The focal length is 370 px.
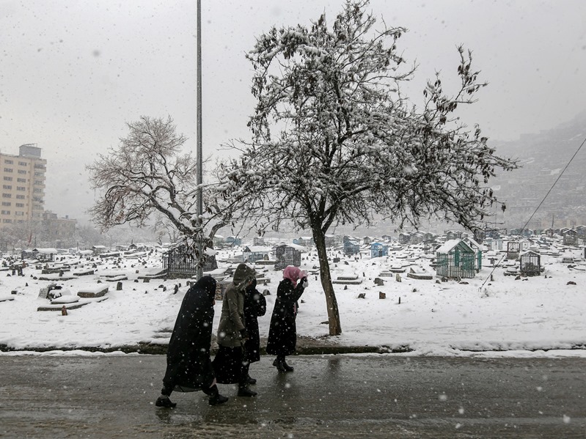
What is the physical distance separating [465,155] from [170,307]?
1117 centimetres

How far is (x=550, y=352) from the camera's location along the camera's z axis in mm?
7312

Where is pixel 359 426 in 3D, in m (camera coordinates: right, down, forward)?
(0.75, 2.35, 4.20)

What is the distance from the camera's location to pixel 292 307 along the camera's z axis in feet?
20.2

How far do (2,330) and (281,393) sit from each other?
7717 mm

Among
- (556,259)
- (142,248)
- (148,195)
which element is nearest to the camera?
(148,195)

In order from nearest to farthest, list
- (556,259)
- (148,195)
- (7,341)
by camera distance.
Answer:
(7,341), (148,195), (556,259)

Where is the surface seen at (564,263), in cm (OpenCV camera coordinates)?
(2091, 339, 2899)

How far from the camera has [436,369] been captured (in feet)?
20.8

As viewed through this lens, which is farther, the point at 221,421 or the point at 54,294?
the point at 54,294

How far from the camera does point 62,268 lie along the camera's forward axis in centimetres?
2832

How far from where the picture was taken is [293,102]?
781 cm

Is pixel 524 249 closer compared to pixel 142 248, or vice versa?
pixel 524 249

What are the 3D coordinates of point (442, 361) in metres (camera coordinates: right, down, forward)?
(2.73, 2.60, 6.80)

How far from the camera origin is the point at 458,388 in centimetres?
544

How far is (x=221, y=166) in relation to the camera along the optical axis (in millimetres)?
8027

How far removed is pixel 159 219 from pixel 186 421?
2185cm

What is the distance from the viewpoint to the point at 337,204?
8416mm

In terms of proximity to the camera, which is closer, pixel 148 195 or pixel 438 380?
pixel 438 380

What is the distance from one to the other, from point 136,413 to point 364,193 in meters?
7.08

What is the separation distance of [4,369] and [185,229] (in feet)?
18.6

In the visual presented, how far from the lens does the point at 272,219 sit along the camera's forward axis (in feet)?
31.6

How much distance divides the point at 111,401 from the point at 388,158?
602cm
